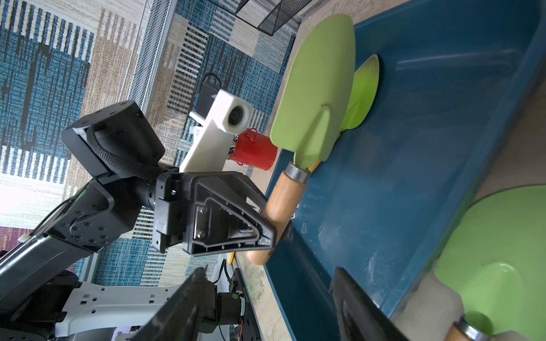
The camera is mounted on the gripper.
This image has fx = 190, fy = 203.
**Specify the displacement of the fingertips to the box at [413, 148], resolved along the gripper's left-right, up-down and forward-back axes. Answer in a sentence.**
Along the gripper's own axes, the box at [413, 148] is offset from the fingertips by 6.4 inches right, 0.4 inches up and 5.7 inches forward.

